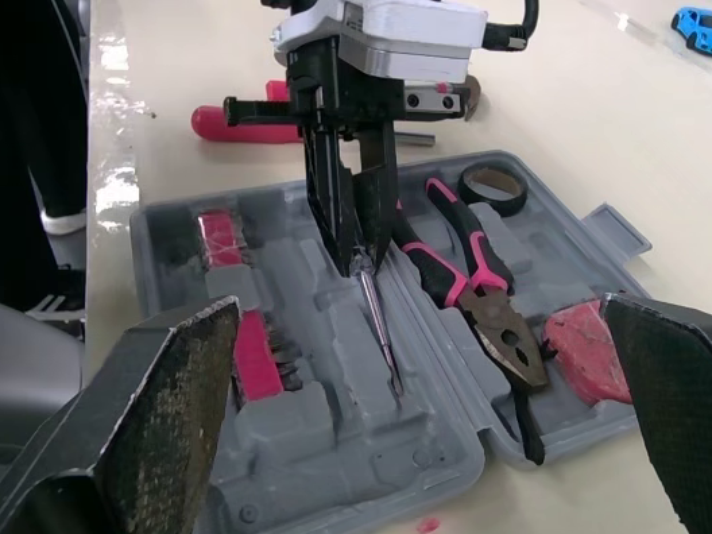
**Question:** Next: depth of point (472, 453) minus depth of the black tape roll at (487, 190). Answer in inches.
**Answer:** -5.3

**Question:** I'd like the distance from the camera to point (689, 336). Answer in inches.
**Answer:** 2.9

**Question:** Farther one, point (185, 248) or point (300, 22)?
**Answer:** point (185, 248)

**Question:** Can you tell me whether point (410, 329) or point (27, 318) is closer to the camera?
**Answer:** point (410, 329)

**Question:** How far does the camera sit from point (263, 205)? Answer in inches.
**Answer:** 11.9

